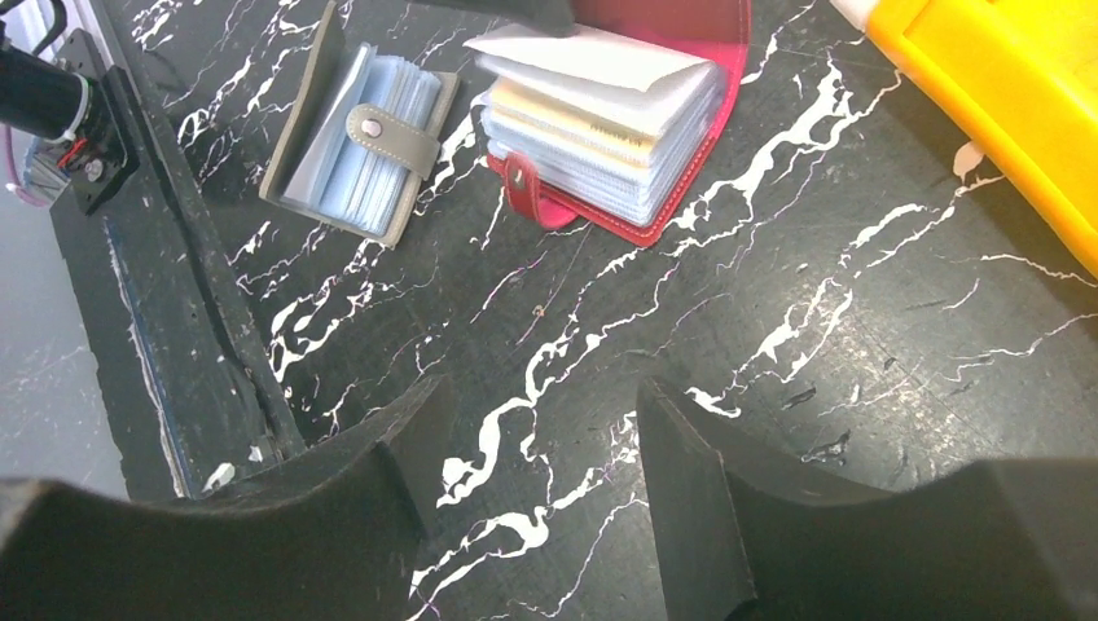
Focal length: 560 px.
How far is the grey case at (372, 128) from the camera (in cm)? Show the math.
Actual span: about 7.3 cm
Edge pixels: (295, 100), (436, 151)
Span in the image = sqrt((436 - 295)^2 + (151 - 100)^2) = 150 px
Distance = focal length * actual span / span in the image = 560 * 7.3 / 150 = 27.3 cm
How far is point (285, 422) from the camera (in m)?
0.34
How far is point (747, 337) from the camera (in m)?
0.23
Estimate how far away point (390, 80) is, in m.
0.30
